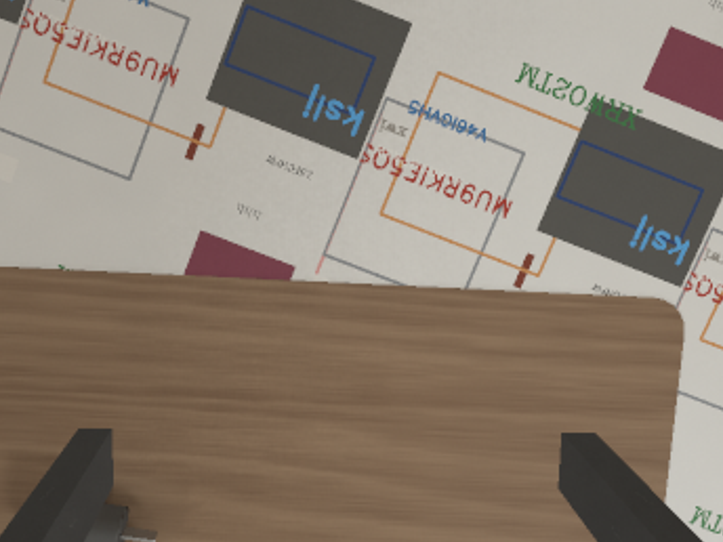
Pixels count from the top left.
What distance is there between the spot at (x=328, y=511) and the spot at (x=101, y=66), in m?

0.241 meters

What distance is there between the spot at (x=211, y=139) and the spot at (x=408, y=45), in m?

0.101 meters

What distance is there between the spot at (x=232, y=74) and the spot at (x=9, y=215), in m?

0.124 meters

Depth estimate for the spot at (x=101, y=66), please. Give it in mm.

230 millimeters

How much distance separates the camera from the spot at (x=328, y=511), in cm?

29.3 centimeters

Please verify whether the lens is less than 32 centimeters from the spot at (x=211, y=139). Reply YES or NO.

YES

